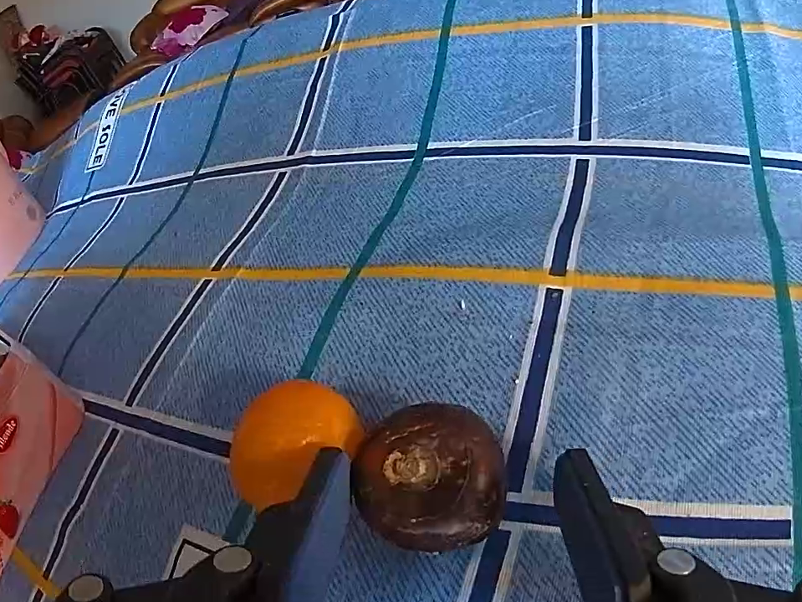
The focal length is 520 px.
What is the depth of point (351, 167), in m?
0.244
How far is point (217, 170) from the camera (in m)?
0.280
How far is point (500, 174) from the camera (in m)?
0.216
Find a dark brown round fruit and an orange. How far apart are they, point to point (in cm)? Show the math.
Dark brown round fruit: pixel (426, 478), depth ≈ 11.5 cm
Orange: pixel (297, 418), depth ≈ 12.4 cm
Gap across the image ≈ 3.5 cm
Depth gap = 12.4 - 11.5 = 0.9 cm
Distance = √(gap across the image² + depth gap²) = √(3.5² + 0.9²) = 3.6 cm
